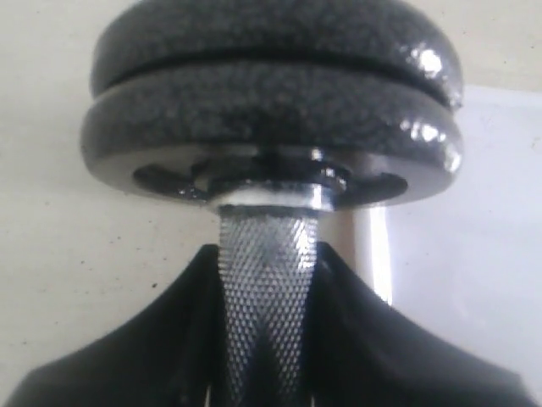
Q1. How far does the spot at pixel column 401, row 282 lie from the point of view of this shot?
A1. 17.8 centimeters

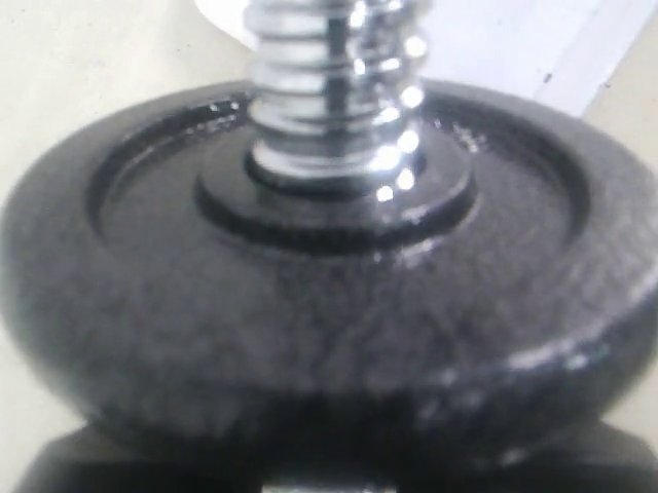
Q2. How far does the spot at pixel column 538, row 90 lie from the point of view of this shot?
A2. 21.8 centimeters

